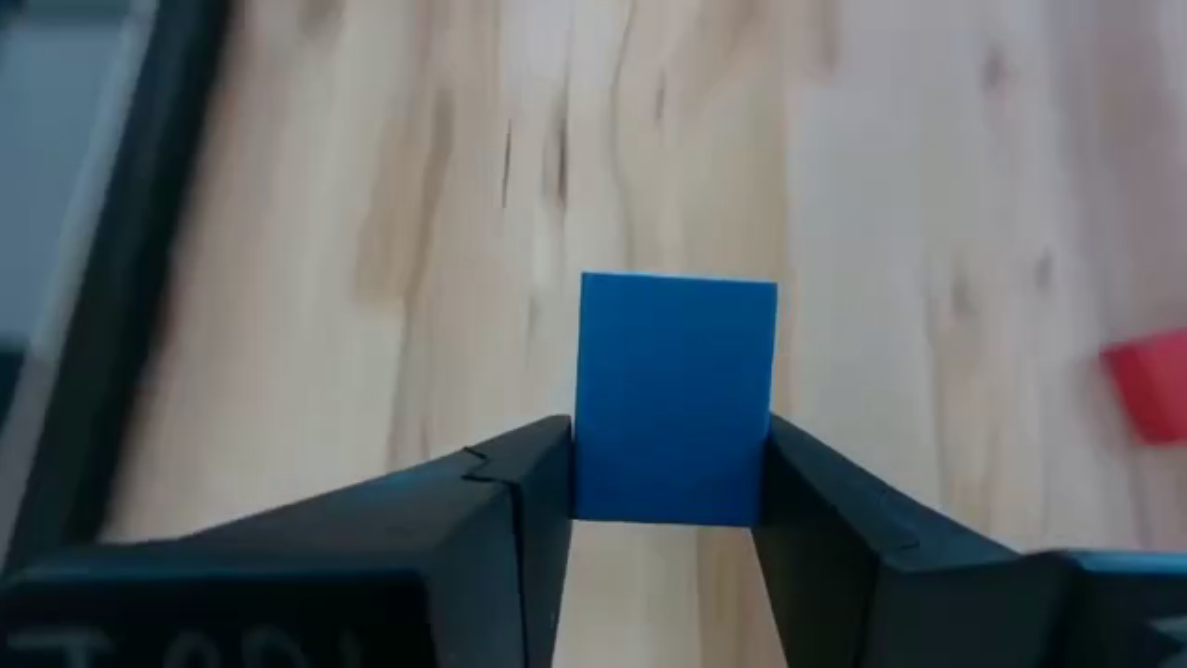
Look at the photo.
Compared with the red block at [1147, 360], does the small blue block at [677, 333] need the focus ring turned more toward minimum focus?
yes
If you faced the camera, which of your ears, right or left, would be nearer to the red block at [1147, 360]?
left
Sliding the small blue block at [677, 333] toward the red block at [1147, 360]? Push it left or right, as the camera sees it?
right
